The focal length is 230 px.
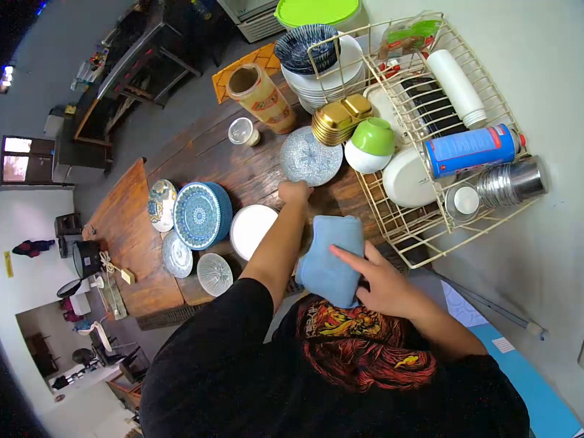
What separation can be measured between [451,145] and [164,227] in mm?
1029

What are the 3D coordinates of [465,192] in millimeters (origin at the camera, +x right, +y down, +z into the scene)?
(273, -43, 276)

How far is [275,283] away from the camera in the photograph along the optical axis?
1.264 ft

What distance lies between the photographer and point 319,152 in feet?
2.284

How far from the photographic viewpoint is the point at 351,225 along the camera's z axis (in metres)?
0.348

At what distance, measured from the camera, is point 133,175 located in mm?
967

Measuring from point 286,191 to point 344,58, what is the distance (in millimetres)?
376

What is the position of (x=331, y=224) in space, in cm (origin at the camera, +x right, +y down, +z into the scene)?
(6.6, 0.9, 36.9)

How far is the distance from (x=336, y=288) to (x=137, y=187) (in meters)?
1.114

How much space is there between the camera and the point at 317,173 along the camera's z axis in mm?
699

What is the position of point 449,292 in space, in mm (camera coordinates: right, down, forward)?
(1103, 538, 1255)

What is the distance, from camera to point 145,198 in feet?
3.184

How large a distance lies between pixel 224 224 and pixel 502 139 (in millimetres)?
778

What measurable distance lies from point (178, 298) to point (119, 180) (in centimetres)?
75.0

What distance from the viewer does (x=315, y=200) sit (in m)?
0.733

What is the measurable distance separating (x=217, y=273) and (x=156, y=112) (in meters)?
2.140

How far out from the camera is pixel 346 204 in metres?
0.696

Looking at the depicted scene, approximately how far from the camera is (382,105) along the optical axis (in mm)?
480
